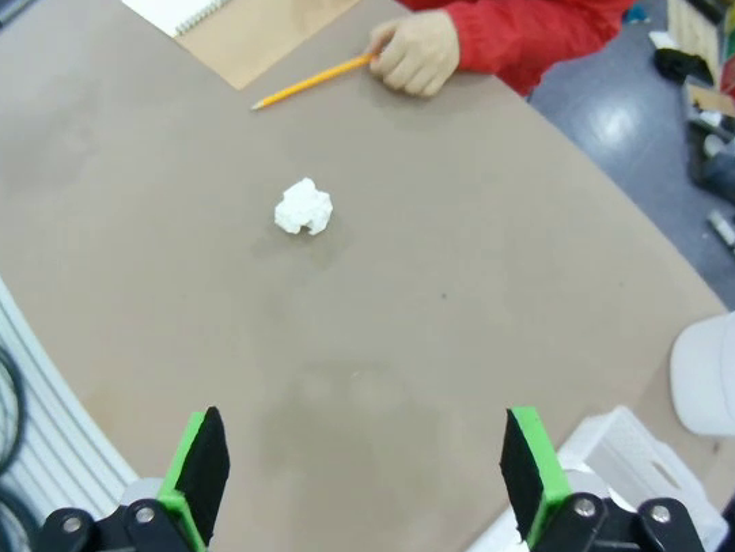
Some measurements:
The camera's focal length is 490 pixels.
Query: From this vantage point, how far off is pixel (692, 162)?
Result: Approximately 158.0 cm
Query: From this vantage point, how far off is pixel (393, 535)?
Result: Approximately 42.6 cm
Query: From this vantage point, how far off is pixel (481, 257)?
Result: Approximately 49.9 cm
